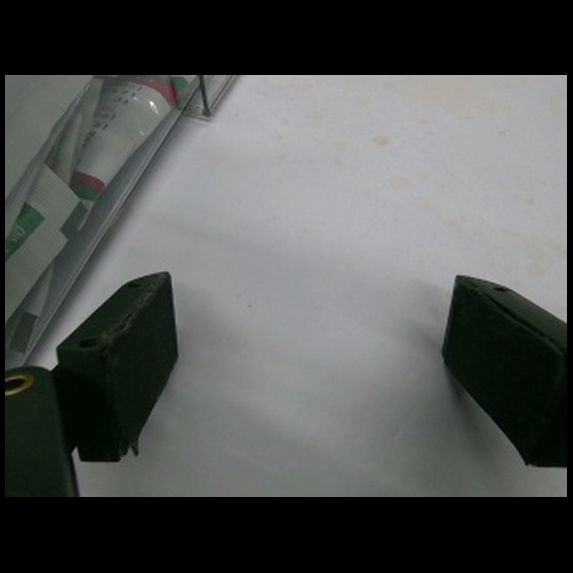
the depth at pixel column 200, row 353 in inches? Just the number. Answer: 4.0
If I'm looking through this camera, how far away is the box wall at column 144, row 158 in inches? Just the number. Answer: 4.8
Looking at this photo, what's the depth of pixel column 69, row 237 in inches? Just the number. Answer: 3.8
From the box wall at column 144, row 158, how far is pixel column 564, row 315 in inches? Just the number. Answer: 5.3
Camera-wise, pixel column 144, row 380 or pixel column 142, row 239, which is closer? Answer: pixel column 144, row 380
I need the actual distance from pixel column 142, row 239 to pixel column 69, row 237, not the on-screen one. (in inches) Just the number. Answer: 0.9
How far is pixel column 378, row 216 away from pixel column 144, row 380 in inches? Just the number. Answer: 3.5
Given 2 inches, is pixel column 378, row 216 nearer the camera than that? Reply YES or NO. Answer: NO
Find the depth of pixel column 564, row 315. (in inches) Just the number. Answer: 4.4
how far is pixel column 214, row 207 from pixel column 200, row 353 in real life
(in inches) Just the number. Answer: 1.9
